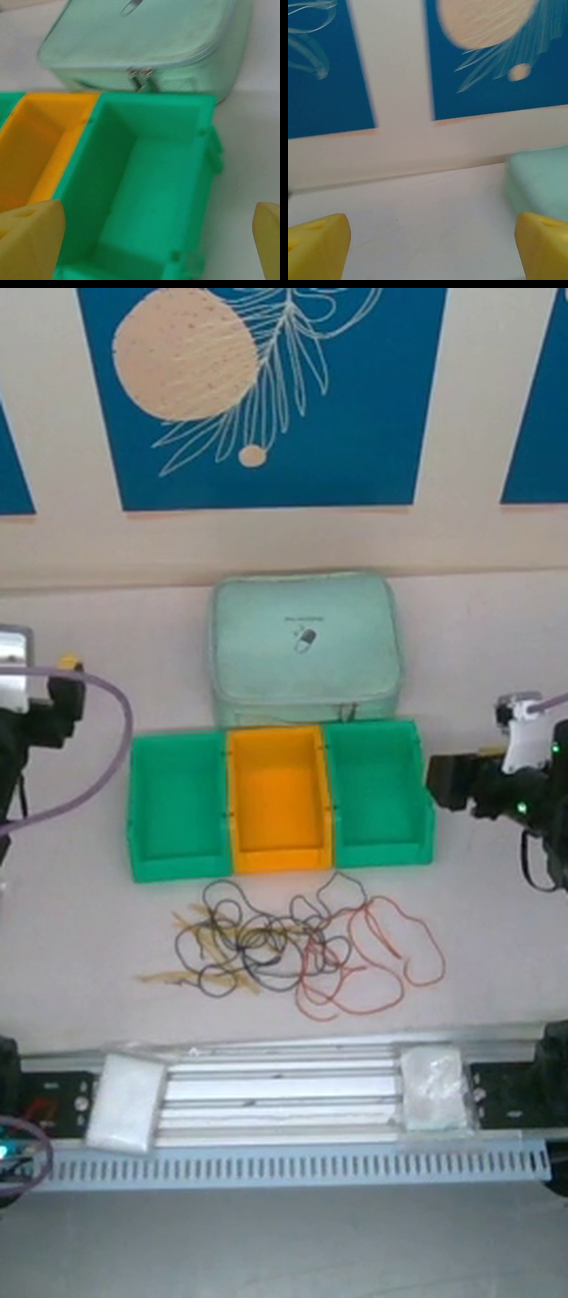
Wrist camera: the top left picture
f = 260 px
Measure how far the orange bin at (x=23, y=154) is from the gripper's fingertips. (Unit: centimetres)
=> Around 27.6 cm.
